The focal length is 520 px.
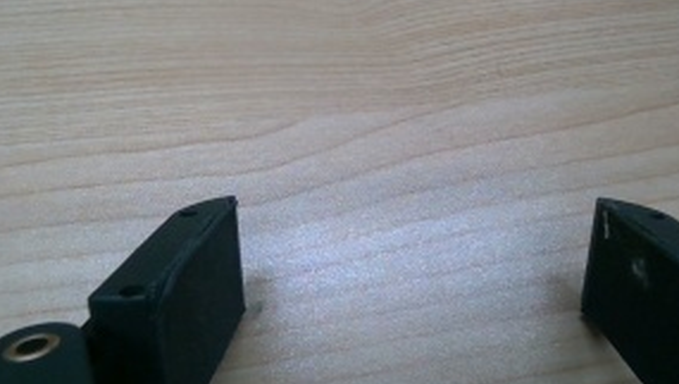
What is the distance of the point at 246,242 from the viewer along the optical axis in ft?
0.371

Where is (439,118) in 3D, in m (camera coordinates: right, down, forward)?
(0.025, -0.018, 0.128)

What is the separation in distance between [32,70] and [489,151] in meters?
0.120

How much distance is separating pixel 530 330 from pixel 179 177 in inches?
3.28

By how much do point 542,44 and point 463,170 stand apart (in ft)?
0.158

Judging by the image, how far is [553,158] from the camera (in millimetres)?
121

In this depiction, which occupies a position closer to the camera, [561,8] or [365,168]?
[365,168]

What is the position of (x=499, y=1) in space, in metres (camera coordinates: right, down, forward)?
(0.046, -0.055, 0.148)

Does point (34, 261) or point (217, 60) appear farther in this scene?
point (217, 60)

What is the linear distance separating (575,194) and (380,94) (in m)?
0.053

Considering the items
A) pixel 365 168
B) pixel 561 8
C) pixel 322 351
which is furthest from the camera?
pixel 561 8

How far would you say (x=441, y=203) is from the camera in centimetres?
11.5

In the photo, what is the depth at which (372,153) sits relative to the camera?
0.123m

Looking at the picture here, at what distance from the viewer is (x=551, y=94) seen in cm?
13.0

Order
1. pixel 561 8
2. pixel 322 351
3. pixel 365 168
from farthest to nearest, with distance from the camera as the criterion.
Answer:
1. pixel 561 8
2. pixel 365 168
3. pixel 322 351

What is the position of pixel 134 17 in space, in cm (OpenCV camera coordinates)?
(-5.7, -4.9, 14.8)

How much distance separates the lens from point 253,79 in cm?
13.6

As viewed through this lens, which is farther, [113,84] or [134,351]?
[113,84]

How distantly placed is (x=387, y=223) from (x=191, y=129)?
0.053 metres

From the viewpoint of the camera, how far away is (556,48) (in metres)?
0.138

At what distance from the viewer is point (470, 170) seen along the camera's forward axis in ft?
0.393

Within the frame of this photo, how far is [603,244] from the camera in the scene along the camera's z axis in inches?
3.31
